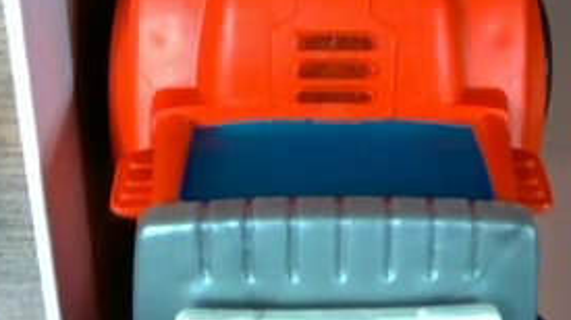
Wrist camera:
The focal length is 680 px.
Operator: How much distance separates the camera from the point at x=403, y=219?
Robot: Close to 7.2 cm.
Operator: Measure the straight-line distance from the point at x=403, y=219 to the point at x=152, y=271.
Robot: About 2.7 cm, straight-line.
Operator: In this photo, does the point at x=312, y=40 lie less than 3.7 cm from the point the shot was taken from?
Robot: no
